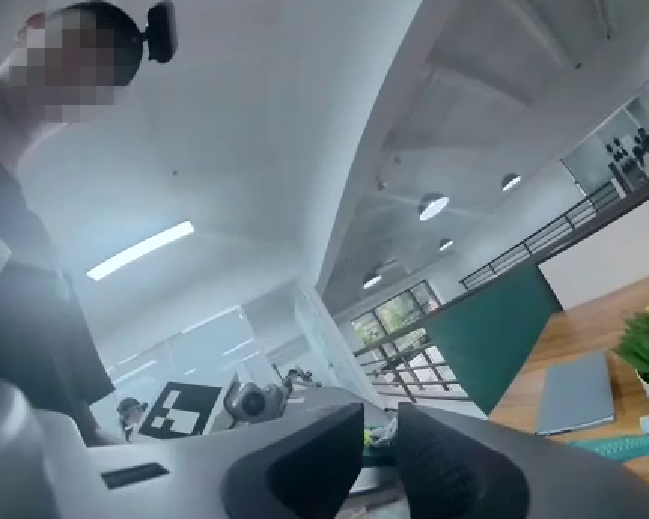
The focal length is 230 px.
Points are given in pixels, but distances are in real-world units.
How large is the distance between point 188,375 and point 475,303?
323.2 cm

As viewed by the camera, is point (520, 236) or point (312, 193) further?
point (520, 236)

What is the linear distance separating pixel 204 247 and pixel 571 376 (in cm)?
375.6

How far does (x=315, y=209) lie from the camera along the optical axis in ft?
8.259

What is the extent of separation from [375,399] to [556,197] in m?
5.722

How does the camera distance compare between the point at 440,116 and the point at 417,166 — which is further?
the point at 417,166

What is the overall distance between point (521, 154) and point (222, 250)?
638.0 centimetres

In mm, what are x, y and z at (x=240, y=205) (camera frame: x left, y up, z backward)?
(1138, 730, -3111)

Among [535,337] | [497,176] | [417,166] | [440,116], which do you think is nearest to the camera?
[535,337]

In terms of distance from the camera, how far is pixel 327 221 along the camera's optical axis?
2.323m

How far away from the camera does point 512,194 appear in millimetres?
4376

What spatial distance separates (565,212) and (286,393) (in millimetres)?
6255

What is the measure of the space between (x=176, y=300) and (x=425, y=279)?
17.271 feet

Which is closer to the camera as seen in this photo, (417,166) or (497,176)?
(417,166)

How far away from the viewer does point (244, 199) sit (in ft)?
10.047

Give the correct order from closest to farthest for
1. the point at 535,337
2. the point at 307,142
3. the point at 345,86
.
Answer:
1. the point at 535,337
2. the point at 345,86
3. the point at 307,142

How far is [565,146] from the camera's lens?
10.107ft

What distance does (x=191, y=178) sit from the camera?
8.097 feet

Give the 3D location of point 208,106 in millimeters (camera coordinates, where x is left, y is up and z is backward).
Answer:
(1105, 1398, -1911)

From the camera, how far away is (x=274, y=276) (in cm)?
338.8

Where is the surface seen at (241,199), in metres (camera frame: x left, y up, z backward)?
(1.098, 0.794, -3.049)

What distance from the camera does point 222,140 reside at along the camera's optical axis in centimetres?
227.9

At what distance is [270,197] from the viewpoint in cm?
322.4
